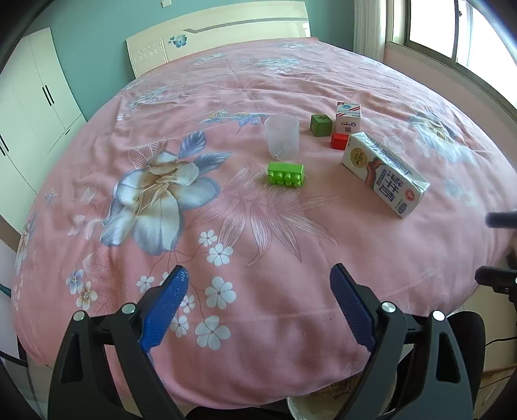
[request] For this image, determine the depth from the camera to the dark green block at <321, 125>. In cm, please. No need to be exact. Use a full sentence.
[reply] The camera is separated from the dark green block at <321, 125> by 30 centimeters.
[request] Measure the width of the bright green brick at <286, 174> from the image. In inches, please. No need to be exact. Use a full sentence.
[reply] The bright green brick at <286, 174> has a width of 1 inch.
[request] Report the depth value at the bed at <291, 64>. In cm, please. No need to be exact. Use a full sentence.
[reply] Looking through the camera, the bed at <291, 64> is about 63 centimeters away.
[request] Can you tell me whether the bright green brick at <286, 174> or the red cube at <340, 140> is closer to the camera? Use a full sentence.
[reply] Comparing the bright green brick at <286, 174> with the red cube at <340, 140>, the nearer to the camera is the bright green brick.
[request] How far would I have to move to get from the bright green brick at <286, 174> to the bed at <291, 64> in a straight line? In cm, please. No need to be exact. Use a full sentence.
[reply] The bright green brick at <286, 174> and the bed at <291, 64> sit about 69 centimeters from each other.
